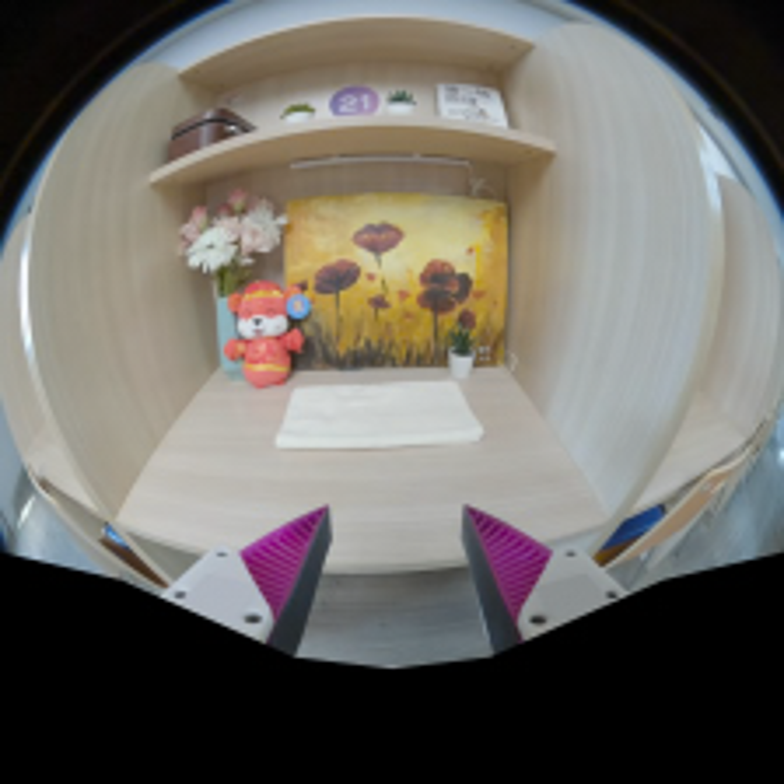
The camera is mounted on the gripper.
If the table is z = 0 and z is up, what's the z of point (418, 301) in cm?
Approximately 15.0 cm.
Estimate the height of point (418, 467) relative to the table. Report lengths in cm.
Approximately 0.0 cm.
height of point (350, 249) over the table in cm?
Approximately 26.5 cm.
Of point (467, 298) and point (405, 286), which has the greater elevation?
Point (405, 286).
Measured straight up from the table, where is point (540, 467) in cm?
Approximately 0.0 cm.
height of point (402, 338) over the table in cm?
Approximately 7.1 cm.
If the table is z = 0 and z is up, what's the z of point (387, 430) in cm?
Approximately 1.7 cm.
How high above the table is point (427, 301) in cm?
Approximately 15.0 cm.
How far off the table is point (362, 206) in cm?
Approximately 35.9 cm.
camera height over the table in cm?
Approximately 32.0 cm.
